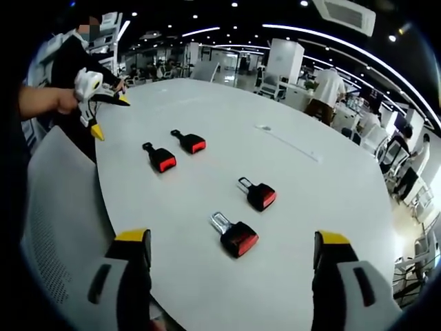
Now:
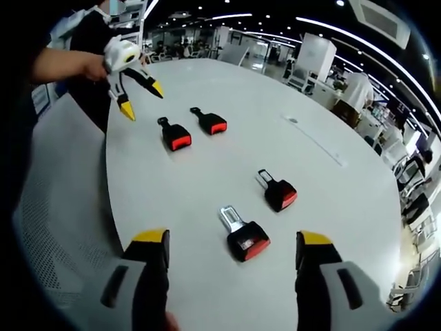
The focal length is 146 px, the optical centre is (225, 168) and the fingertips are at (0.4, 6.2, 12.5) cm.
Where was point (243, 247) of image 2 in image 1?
[236, 245]
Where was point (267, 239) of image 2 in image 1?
[255, 235]
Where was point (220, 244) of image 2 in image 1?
[214, 245]
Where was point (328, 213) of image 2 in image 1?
[309, 206]
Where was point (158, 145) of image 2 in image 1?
[146, 169]
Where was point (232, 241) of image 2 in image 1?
[225, 241]
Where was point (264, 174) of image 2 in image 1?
[244, 181]
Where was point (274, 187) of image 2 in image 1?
[254, 190]
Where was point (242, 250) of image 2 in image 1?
[235, 248]
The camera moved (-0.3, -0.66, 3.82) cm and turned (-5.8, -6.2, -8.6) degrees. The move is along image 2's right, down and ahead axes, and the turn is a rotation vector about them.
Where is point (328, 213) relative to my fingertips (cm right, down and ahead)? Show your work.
Match in image 1: (309, 206)
Lens distortion: too large to triangulate
Depth ≈ 24.6 cm
Right of the camera ≈ 22.0 cm
Down from the camera ≈ 9.7 cm
Offset = (right, down, depth) − fingertips = (22.0, 9.7, 24.6) − (0.4, 6.2, 12.5) = (21.6, 3.5, 12.1) cm
Between the fingers? no
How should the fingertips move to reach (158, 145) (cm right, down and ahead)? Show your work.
Match in image 1: (146, 169)
Lens distortion: small
Corrected for the turn = (146, 169) rotated by (5.8, 6.2, 8.6) degrees = (167, 144)
Parallax in x = 167 − 158 = 9 px, too small to triangulate
Depth ≈ 30.9 cm
Right of the camera ≈ -15.6 cm
Down from the camera ≈ -5.3 cm
Offset = (right, down, depth) − fingertips = (-15.6, -5.3, 30.9) − (0.4, 6.2, 12.5) = (-16.0, -11.5, 18.4) cm
Between the fingers? no
